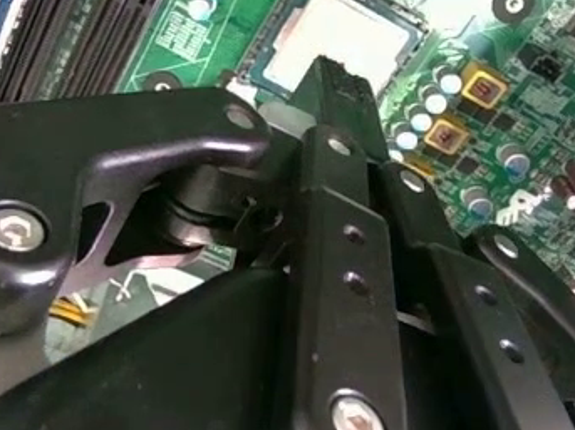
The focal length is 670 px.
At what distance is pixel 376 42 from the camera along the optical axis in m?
0.188

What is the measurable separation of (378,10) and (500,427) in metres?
0.136

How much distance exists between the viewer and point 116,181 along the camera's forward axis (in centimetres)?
9.3

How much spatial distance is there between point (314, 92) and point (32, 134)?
0.078m

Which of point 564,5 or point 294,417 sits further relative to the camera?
point 564,5

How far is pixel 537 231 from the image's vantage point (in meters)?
0.235

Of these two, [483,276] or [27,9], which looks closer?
[483,276]

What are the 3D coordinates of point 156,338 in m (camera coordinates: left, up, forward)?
(0.014, -0.013, 0.071)

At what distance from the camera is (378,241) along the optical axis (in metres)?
0.096

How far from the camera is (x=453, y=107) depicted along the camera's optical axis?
0.206 metres

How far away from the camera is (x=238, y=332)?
0.077 metres

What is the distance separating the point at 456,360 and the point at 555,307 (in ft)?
0.106

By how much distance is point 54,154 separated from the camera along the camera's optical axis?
84mm

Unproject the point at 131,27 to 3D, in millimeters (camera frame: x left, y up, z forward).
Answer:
(45, 54, 186)

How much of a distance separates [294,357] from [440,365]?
27 millimetres

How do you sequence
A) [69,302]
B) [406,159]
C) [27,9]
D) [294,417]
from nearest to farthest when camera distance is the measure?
[294,417] < [27,9] < [406,159] < [69,302]

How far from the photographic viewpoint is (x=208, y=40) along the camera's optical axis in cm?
19.4

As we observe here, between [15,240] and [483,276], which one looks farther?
[483,276]

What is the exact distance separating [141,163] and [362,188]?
1.51 inches

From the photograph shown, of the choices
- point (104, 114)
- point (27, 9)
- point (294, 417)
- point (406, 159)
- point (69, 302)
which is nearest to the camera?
point (294, 417)

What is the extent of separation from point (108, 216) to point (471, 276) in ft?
0.179

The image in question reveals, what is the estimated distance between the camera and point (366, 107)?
0.152m

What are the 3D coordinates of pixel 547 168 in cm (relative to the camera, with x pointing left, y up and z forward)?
(-8.6, 1.6, 22.0)
